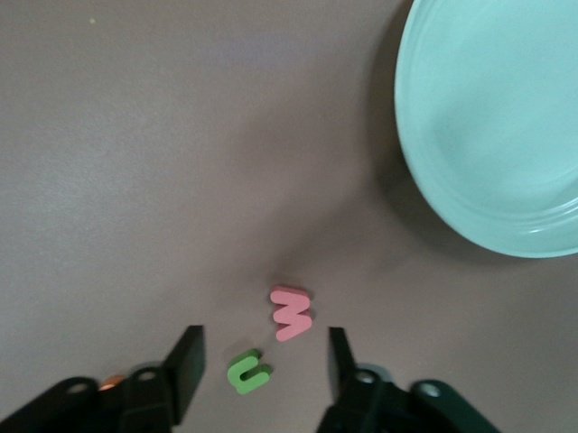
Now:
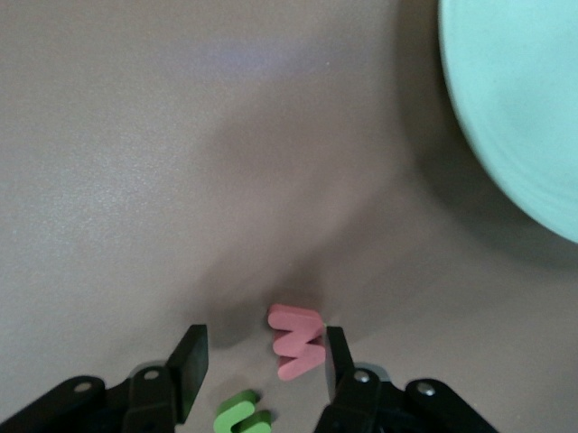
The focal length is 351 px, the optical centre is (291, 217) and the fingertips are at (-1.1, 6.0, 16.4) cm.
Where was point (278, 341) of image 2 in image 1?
[277, 312]
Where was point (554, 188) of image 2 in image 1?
[476, 208]
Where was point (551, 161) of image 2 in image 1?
[473, 187]
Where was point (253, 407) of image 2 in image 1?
[257, 360]
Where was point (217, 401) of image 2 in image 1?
[229, 357]
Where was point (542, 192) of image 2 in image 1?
[466, 210]
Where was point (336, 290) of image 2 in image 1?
[320, 276]
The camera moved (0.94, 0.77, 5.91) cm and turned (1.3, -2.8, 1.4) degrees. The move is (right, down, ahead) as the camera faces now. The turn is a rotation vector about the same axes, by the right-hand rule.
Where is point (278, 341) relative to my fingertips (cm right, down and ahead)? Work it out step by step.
Match in image 1: (277, 312)
Lens distortion: small
With the camera's turn undone = (277, 312) rotated by (-1.3, 2.8, -1.4) degrees = (297, 321)
Disparity in y = 321 − 341 = -20 px
Pixels from centre = 321 − 217 = 104 px
Depth = (focal length × move down − pixels from centre × move ahead) / disparity = (351 × 0.77 − 104 × 5.91) / (-20) = (270.27 − 614.64) / (-20) = -344.37 / (-20) = 17.2 cm
Right of the camera = (x − centre x) × depth / focal length = (278 − 291) × 17.2 / 351 = -0.6 cm
Down from the camera = (y − centre y) × depth / focal length = (341 − 217) × 17.2 / 351 = 6.1 cm
Offset = (right, down, depth) − fingertips = (-0.6, 6.1, 17.2) − (-1.1, 6.0, 16.4) = (0.5, 0.1, 0.8) cm
Between the fingers? maybe
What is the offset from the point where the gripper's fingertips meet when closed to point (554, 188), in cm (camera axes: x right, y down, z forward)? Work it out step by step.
Match in image 1: (476, 208)
Lens distortion: small
With the camera's turn undone = (476, 208) rotated by (-1.3, 2.8, -1.4) degrees = (498, 211)
Disparity in x = 498 − 554 = -56 px
Pixels from centre = 498 − 291 = 207 px
Depth = (focal length × move right − pixels from centre × move ahead) / disparity = (351 × 0.94 − 207 × 5.91) / (-56) = (329.94 − 1223.37) / (-56) = -893.43 / (-56) = 16.0 cm
Right of the camera ≈ 12.2 cm
Down from the camera ≈ -1.3 cm
Offset = (right, down, depth) − fingertips = (12.2, -1.3, 16.0) − (-1.1, 6.0, 16.4) = (13.3, -7.3, -0.4) cm
Between the fingers? no
